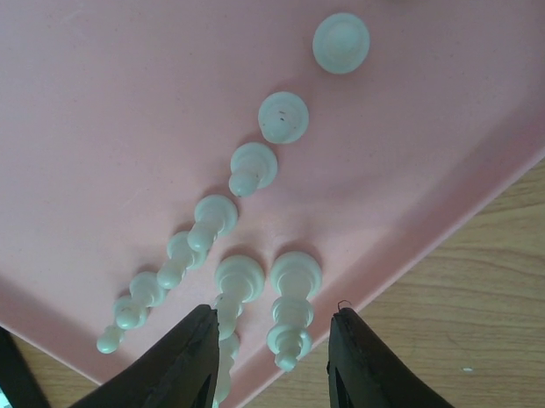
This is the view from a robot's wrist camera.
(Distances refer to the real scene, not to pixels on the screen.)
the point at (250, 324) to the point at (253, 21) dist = 4.5 inches
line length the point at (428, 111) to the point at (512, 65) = 1.0 inches
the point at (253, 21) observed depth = 4.0 inches
